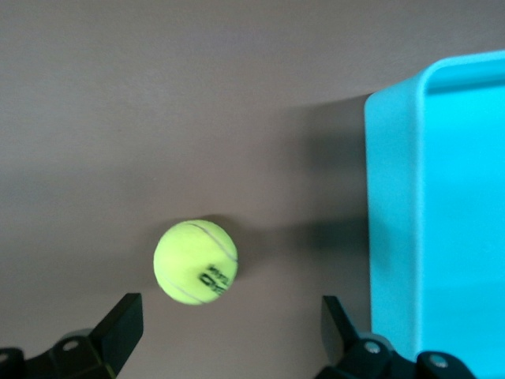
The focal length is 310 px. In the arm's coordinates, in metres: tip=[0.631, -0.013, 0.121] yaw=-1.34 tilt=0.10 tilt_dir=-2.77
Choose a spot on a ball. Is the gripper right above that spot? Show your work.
Ball: pixel (196, 261)
Spot straight below the gripper: (238, 245)
Error right in the image ≈ -0.029 m
Error up in the image ≈ 0.000 m
Image right, in the arm's axes = (cos(yaw), sin(yaw)) = (cos(-1.34), sin(-1.34)) = (0.229, -0.973)
Image up, in the arm's axes = (-sin(yaw), cos(yaw)) = (0.973, 0.229)
Move = error right * image right + error up * image up = -0.029 * (0.229, -0.973) + 0.000 * (0.973, 0.229) = (-0.007, 0.028) m
New position = tip + move = (0.631, -0.013) + (-0.007, 0.028) = (0.624, 0.015) m
Length of the move = sqrt((-0.007)^2 + 0.028^2) = 0.029 m
Lined up (within 0.02 m)? 0.029 >= 0.02, so no
